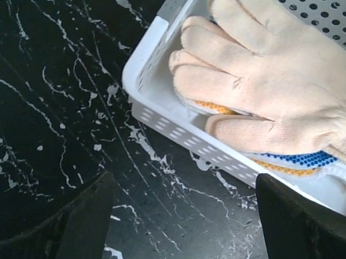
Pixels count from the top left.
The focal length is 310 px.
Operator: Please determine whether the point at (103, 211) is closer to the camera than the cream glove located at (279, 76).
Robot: Yes.
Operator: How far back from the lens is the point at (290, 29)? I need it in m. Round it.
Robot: About 0.28 meters.
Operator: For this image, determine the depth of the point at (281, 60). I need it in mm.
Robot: Roughly 279 millimeters.
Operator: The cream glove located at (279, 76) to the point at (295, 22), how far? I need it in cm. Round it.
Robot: approx 6 centimeters
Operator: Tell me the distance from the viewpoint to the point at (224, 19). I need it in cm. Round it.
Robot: Depth: 28 centimeters.
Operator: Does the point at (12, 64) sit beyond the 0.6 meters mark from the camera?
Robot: No.
